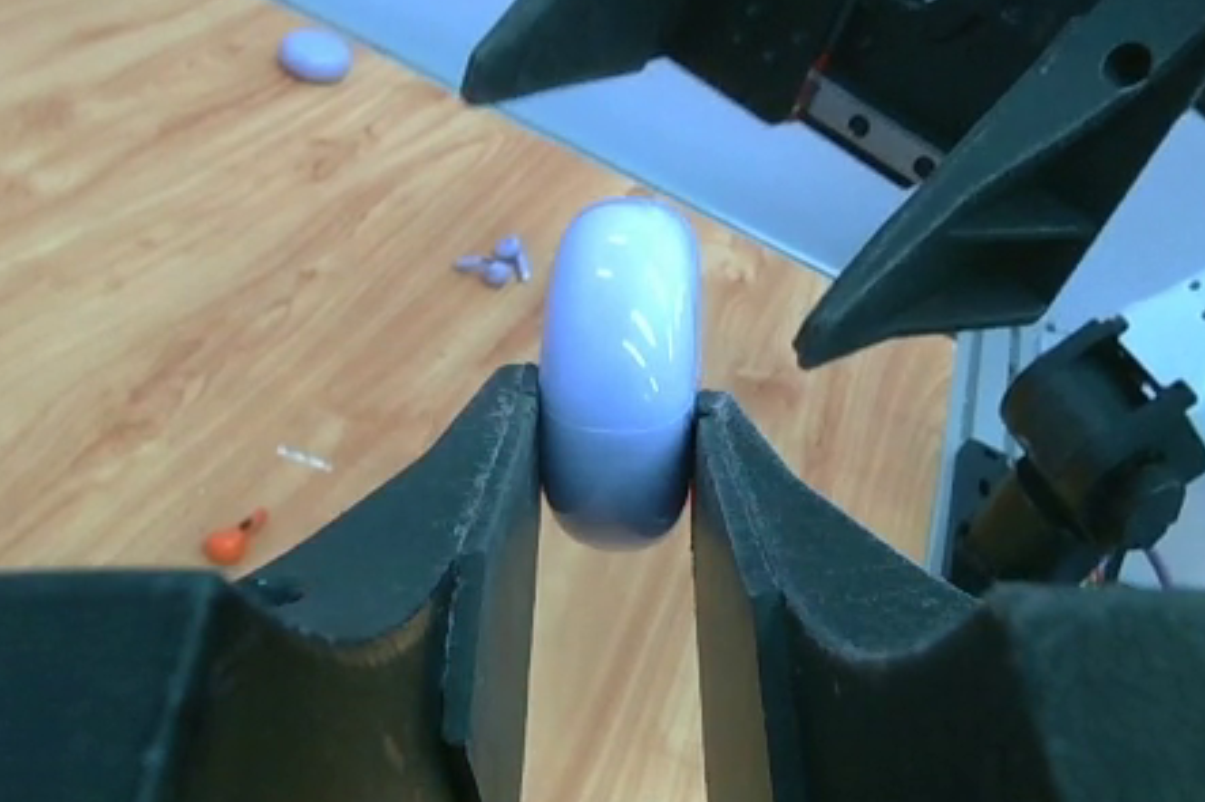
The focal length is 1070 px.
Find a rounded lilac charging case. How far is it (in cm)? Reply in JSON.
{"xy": [618, 371], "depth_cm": 12.7}
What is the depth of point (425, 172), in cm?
70.9
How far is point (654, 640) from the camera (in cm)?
46.8
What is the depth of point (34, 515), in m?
0.415
